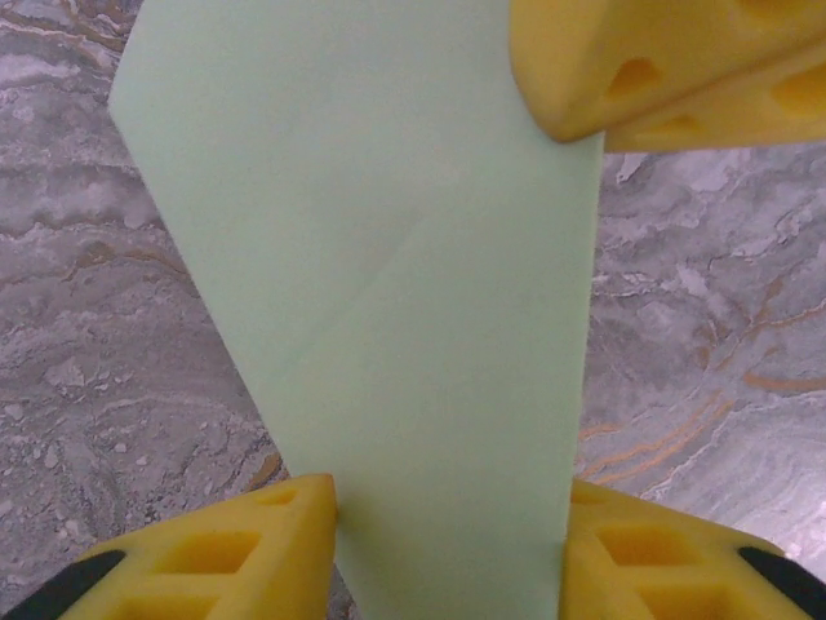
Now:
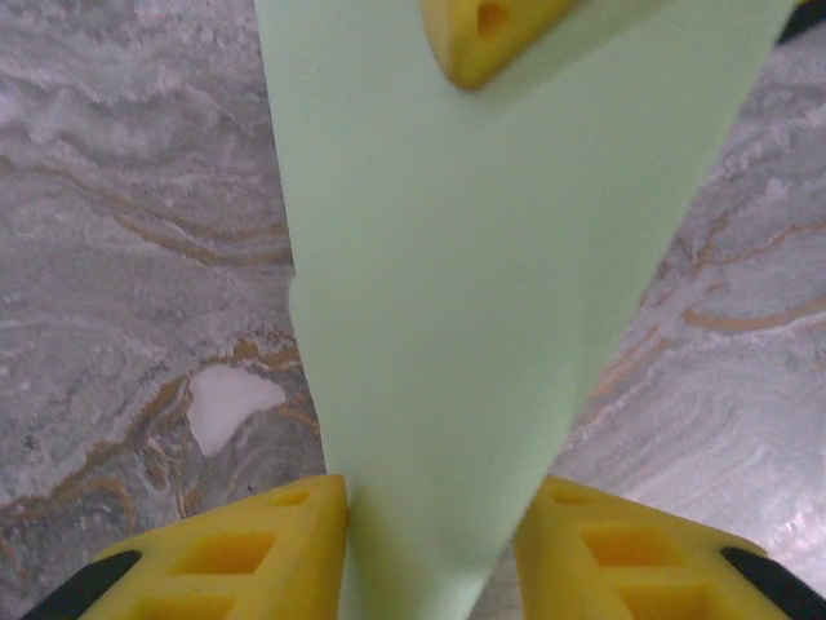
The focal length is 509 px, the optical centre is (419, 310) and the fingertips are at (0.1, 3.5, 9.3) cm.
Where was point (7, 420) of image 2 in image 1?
[127, 492]
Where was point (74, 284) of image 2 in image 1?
[177, 364]
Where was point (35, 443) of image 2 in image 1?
[155, 513]
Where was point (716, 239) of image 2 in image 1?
[772, 303]
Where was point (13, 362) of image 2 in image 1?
[129, 438]
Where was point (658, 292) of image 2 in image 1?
[719, 356]
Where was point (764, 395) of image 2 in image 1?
[823, 452]
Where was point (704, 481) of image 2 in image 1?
[772, 535]
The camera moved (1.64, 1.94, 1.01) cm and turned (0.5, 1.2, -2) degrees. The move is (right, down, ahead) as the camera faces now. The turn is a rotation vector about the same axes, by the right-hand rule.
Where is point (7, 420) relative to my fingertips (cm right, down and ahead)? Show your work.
Match in image 1: (127, 492)
Lens distortion: small
Without the rotation = (127, 492) rotated by (-0.5, -1.2, 2) degrees = (105, 489)
Shift in x = 105 - 7 = 98 px
Pixels from centre = 105 - 419 = -314 px
Depth = (focal length × move right - pixels from centre × move ahead) / shift = (509 × 1.64 - (-314) × 1.01) / 98 = (834.76 - (-317.14)) / 98 = 1151.9 / 98 = 11.8 cm
Right of the camera = (x - centre x) × depth / focal length = (7 - 419) × 11.8 / 509 = -9.6 cm
Down from the camera = (y - centre y) × depth / focal length = (420 - 310) × 11.8 / 509 = 2.6 cm
From the fingertips = (right, down, depth) - fingertips = (-9.6, 2.6, 11.8) - (0.1, 3.5, 9.3) = (-9.7, -0.9, 2.5) cm
Would closing now pinch that exact spot? no
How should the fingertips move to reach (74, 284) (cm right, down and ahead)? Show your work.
Match in image 1: (177, 364)
Lens distortion: small
Without the rotation = (177, 364) rotated by (-0.5, -1.2, 2) degrees = (162, 360)
Shift in x = 162 - 74 = 88 px
Pixels from centre = 162 - 419 = -257 px
Depth = (focal length × move right - pixels from centre × move ahead) / shift = (509 × 1.64 - (-257) × 1.01) / 88 = (834.76 - (-259.57)) / 88 = 1094.33 / 88 = 12.4 cm
Right of the camera = (x - centre x) × depth / focal length = (74 - 419) × 12.4 / 509 = -8.4 cm
Down from the camera = (y - centre y) × depth / focal length = (284 - 310) × 12.4 / 509 = -0.6 cm
From the fingertips = (right, down, depth) - fingertips = (-8.4, -0.6, 12.4) - (0.1, 3.5, 9.3) = (-8.5, -4.1, 3.1) cm
Would closing now pinch that exact spot? no
